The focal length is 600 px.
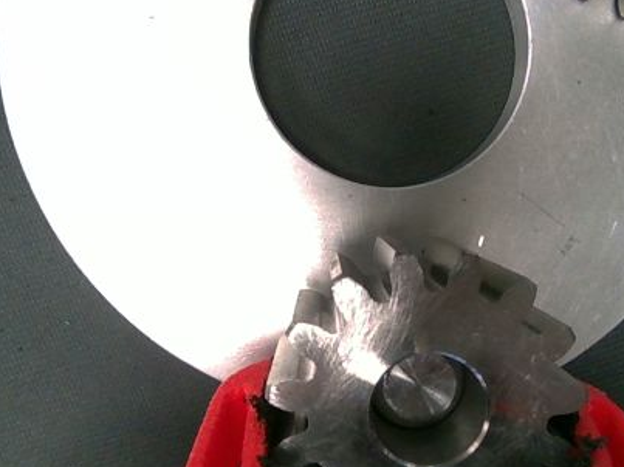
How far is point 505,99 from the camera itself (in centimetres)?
11.4

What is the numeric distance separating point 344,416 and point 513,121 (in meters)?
0.06

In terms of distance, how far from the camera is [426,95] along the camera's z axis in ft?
0.37

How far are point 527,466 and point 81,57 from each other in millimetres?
94

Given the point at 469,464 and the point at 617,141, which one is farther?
the point at 617,141

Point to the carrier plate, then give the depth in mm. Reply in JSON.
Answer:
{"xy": [127, 177], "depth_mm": 107}

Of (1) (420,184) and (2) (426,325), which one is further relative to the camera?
(1) (420,184)

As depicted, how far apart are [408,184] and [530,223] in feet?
0.08

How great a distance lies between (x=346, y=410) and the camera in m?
0.08

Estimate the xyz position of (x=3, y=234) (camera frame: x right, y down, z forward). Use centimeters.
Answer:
(-5.6, 0.0, 11.3)

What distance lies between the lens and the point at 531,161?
0.11 meters

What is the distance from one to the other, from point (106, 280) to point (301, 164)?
0.04 metres

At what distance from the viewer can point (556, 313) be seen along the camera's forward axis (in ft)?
0.37

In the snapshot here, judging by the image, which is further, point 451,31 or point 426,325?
point 451,31

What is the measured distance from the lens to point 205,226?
10.9cm

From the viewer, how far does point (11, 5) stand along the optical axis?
0.10 meters

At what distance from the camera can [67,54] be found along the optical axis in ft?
0.34

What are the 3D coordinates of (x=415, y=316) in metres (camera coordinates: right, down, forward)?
(0.013, 0.010, 0.075)

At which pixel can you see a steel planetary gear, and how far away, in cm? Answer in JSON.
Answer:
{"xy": [423, 401], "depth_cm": 7.9}
